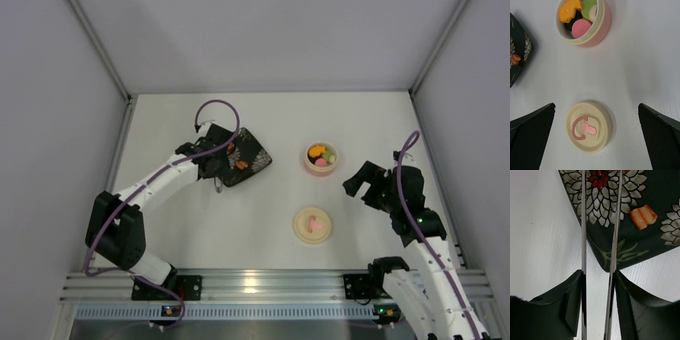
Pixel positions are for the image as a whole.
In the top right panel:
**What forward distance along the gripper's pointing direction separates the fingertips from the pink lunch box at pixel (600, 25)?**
17.6 cm

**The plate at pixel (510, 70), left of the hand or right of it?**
left

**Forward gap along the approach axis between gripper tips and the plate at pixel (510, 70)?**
25.2 cm

